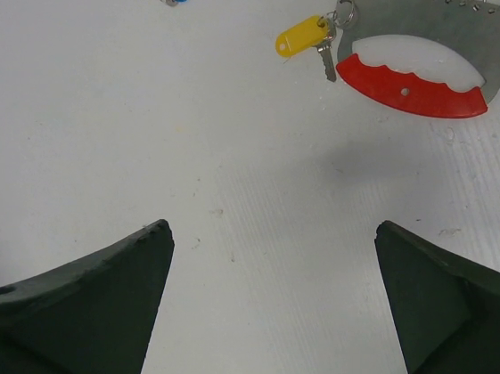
- Work out how far the yellow key located at (310, 31) is from the camera's viewpoint.
- It's roughly 28.9cm from the lens.
- Check the length of the yellow key located at (310, 31).
- It measures roughly 4.9cm.
- open gripper how much for the yellow key located at (310, 31)?
- About 2.1cm.
- Distance between the yellow key located at (310, 31) and the grey metal plate located at (496, 43) please
- About 13.9cm, straight-line.
